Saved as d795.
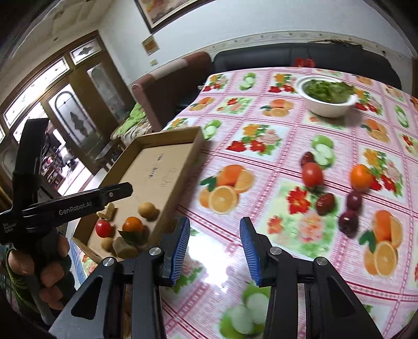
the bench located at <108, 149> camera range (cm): 157
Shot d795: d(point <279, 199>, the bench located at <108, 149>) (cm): 194
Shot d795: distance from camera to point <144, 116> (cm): 200
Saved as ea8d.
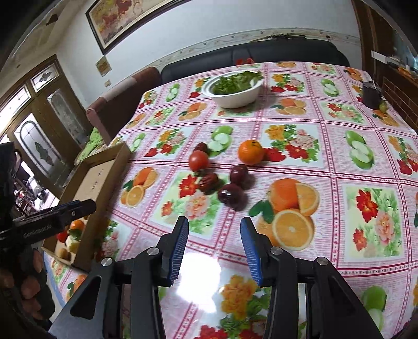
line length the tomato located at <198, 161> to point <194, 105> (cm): 26
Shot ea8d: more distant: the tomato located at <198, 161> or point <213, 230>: tomato located at <198, 161>
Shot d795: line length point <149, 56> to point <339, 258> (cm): 291
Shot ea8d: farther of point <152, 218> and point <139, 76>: point <139, 76>
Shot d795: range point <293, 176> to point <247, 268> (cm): 14
